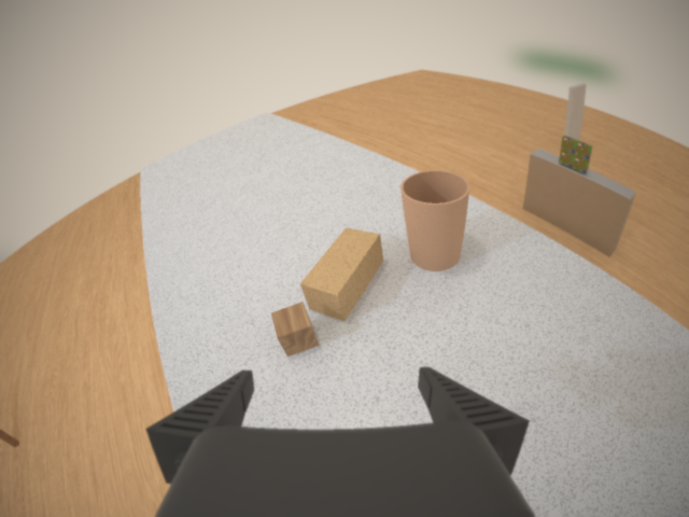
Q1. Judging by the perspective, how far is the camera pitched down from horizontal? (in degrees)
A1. About 40 degrees

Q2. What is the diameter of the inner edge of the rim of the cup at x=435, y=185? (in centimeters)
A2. About 7.6 centimetres

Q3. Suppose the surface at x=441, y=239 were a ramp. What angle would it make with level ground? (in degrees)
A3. About 86 degrees

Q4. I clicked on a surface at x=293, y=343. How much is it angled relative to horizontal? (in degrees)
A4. About 90 degrees

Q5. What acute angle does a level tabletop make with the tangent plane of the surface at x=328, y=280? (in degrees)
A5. About 0 degrees

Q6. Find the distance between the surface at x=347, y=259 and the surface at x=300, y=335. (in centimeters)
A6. About 10.7 centimetres

